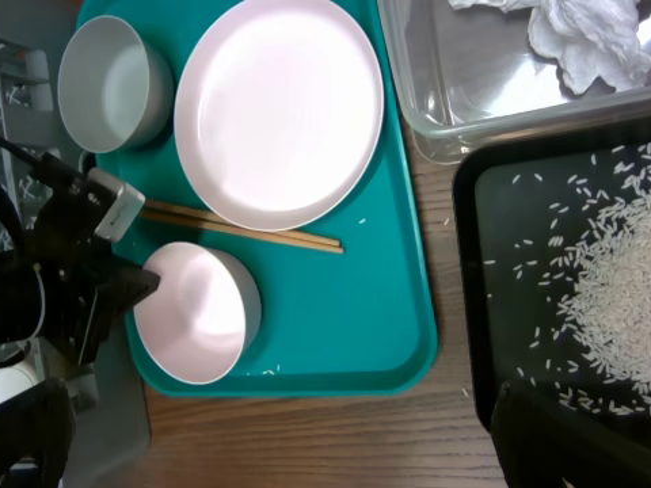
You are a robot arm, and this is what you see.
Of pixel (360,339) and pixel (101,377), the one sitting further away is pixel (101,377).
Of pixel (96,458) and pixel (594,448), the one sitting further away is pixel (96,458).
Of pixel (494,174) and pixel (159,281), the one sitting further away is pixel (159,281).
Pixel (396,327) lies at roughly three hundred thirty-nine millimetres from the camera.
